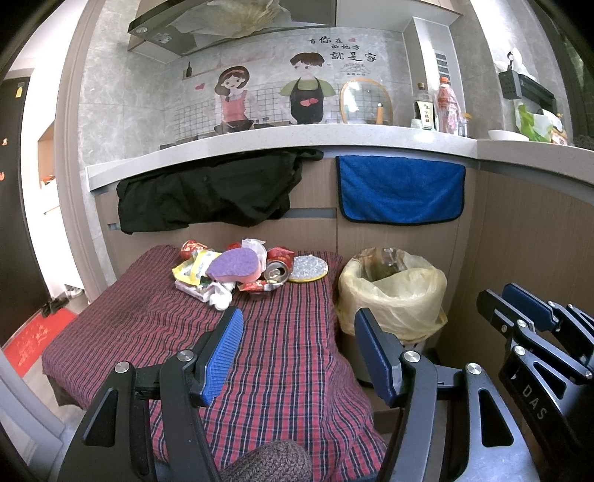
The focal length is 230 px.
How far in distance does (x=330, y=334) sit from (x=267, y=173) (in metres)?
0.39

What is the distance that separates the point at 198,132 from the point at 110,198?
0.64 meters

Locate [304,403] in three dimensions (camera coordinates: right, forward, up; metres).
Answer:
(0.008, 0.227, -0.182)

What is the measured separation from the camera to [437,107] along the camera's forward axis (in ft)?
2.05

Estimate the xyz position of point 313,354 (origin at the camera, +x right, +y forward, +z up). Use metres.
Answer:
(0.022, 0.300, -0.147)

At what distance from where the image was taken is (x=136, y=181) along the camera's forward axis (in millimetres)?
584

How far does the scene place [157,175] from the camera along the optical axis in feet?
1.91

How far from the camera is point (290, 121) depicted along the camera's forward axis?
993mm

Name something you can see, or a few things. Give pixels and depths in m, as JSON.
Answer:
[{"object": "yellow wrapper", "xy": [189, 269], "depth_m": 0.446}, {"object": "red plaid cloth", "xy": [290, 356], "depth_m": 0.299}, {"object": "purple sponge", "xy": [234, 265], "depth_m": 0.436}, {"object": "round glittery disc", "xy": [308, 269], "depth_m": 0.506}, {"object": "crumpled white scrap", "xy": [221, 299], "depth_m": 0.396}, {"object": "bin", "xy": [394, 297], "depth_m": 0.402}]

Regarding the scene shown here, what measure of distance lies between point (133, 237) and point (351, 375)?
0.83 meters

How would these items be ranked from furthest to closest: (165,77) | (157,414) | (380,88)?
1. (165,77)
2. (380,88)
3. (157,414)

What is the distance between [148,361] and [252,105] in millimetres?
1155

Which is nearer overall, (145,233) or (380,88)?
(145,233)

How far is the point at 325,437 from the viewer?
7.46 inches

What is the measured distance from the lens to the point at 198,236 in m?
0.65

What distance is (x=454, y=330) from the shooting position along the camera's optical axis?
23.77 inches

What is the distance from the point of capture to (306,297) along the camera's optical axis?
43.2 centimetres

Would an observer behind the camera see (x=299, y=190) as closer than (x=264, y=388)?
No
